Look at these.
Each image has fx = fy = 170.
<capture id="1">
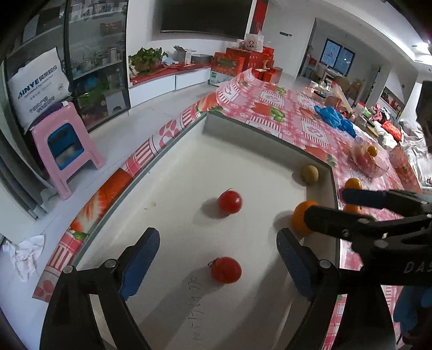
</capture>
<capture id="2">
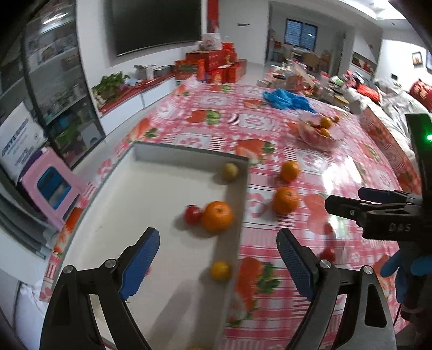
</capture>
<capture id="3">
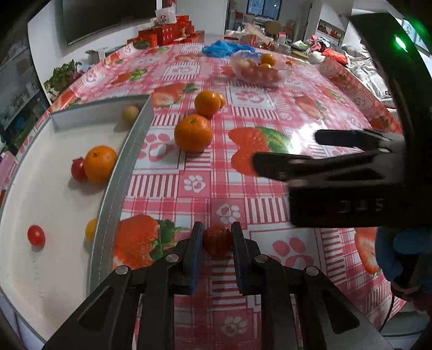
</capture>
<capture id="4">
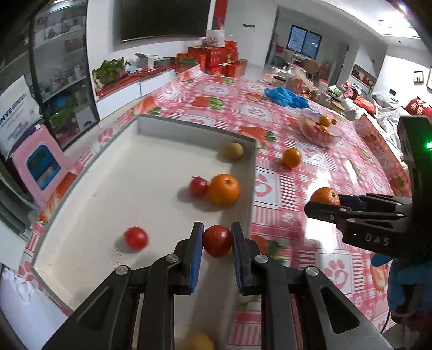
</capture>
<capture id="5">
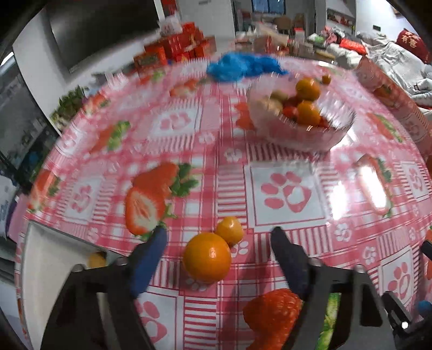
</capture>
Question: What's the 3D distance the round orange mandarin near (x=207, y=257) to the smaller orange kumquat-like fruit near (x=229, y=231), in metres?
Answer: 0.029 m

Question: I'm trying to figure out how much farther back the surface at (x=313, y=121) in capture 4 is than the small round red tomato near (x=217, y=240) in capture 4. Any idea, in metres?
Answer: 0.263 m

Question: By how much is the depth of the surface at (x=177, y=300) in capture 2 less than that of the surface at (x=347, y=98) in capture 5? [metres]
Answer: 0.079 m

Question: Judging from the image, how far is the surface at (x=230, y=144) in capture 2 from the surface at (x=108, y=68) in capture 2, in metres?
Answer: 1.734 m

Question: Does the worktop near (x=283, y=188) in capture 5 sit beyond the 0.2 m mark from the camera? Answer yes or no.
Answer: no

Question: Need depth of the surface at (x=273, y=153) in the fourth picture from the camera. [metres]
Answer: 0.287 m

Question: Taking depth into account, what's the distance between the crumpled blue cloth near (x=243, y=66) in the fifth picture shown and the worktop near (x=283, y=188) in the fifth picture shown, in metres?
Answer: 0.273 m

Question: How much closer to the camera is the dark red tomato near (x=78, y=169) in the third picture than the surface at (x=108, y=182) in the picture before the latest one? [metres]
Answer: 0.073 m

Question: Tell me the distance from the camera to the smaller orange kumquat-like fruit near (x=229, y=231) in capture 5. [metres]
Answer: 0.115 m

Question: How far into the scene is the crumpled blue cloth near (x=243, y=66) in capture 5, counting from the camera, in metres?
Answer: 0.271 m

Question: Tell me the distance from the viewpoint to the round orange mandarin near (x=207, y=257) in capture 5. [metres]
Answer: 0.093 m

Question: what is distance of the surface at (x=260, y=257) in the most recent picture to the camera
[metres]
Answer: 0.116 m

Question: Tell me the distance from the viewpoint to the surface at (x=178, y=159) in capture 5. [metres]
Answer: 0.180 m

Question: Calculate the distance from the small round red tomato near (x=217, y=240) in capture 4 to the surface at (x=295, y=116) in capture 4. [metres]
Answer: 0.451 m

